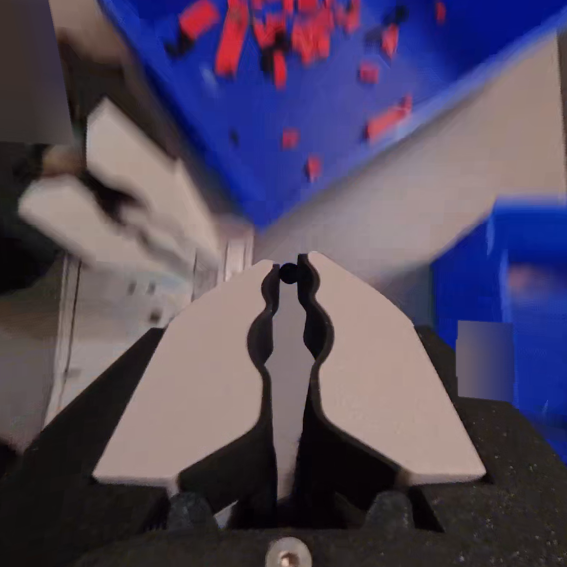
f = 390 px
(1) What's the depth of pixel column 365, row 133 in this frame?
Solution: The camera is 0.333 m from pixel column 365, row 133.
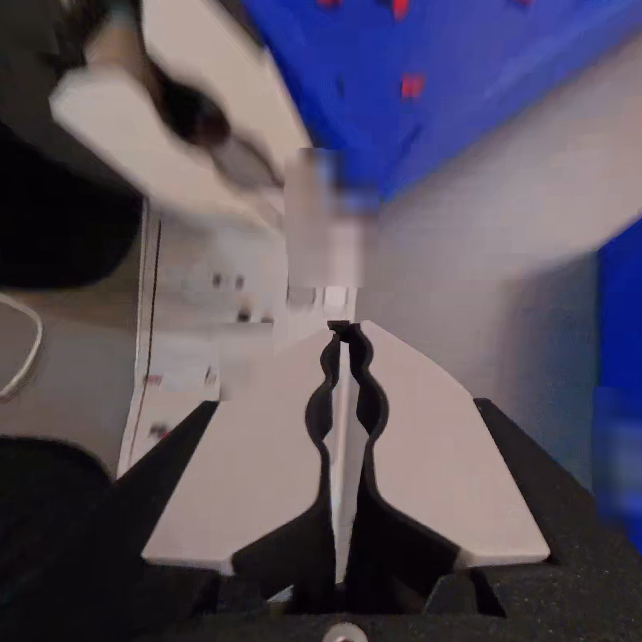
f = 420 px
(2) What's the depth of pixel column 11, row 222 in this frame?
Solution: The camera is 0.254 m from pixel column 11, row 222.
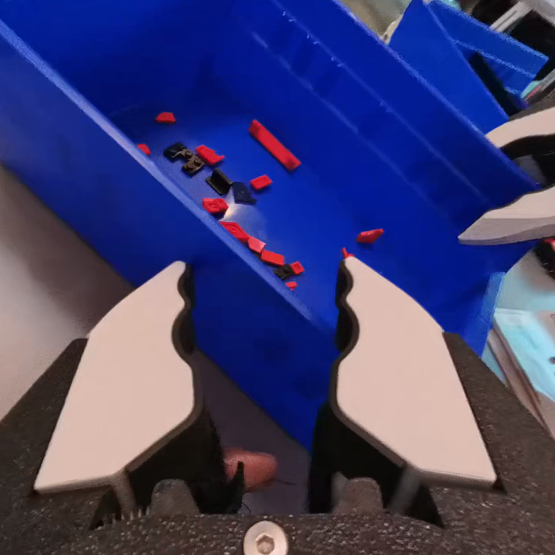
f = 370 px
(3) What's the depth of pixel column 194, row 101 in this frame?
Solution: The camera is 0.296 m from pixel column 194, row 101.
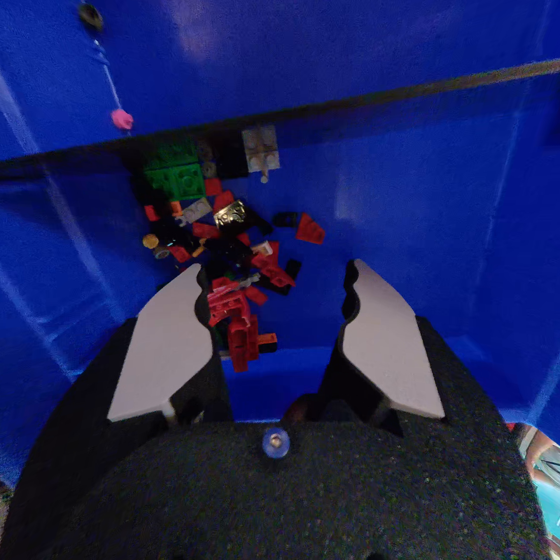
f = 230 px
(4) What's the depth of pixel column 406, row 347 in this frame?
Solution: The camera is 0.075 m from pixel column 406, row 347.
